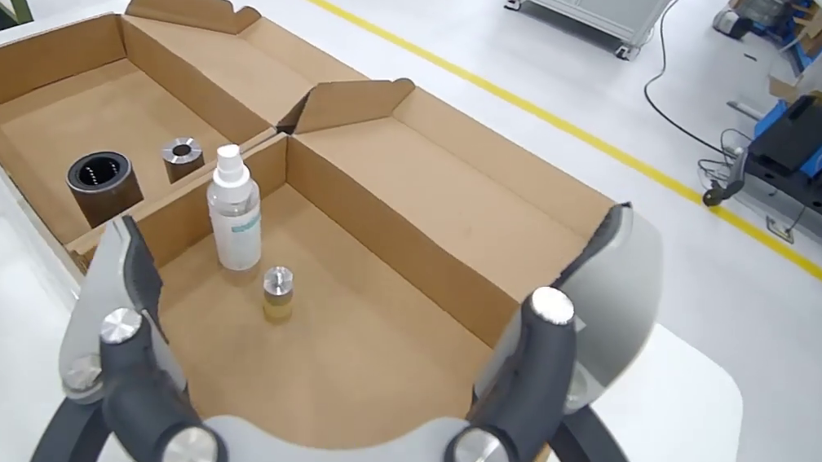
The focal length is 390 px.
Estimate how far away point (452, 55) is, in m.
2.16
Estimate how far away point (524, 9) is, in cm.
293.6
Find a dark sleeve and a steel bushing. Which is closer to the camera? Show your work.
Dark sleeve: pixel (103, 184), depth ≈ 32.3 cm
Steel bushing: pixel (182, 157), depth ≈ 38.2 cm
Depths: 32.3 < 38.2
Closer to the camera: dark sleeve
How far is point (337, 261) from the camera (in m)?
0.39
